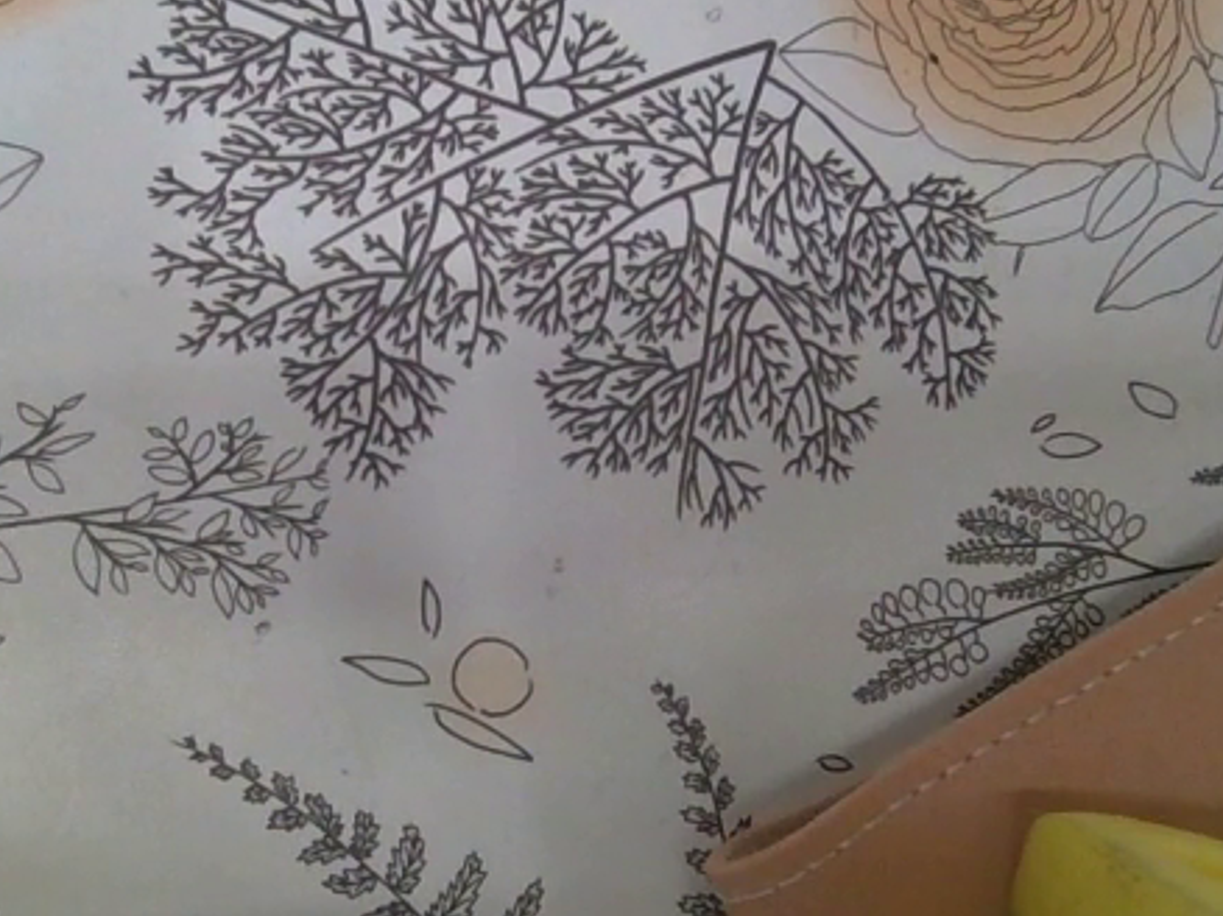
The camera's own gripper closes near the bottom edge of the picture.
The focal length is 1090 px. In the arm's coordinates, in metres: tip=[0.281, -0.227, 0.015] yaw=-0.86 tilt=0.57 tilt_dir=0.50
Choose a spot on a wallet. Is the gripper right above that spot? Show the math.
Wallet: pixel (1190, 719)
Spot straight below the gripper: (467, 866)
Gap right in the image ≈ 0.062 m
Gap up in the image ≈ 0.012 m
Image right, in the arm's axes = (cos(yaw), sin(yaw)) = (cos(-0.86), sin(-0.86)) = (0.652, -0.758)
Image up, in the arm's axes = (-sin(yaw), cos(yaw)) = (0.758, 0.652)
Move = gap right × image right + gap up × image up = 0.062 × (0.652, -0.758) + 0.012 × (0.758, 0.652) = (0.050, -0.039) m
Goal = tip + move = (0.281, -0.227) + (0.050, -0.039) = (0.331, -0.266) m
Length of the move = √(0.050² + (-0.039)²) = 0.063 m
Lined up (within 0.02 m)? 0.063 ≥ 0.02, so no
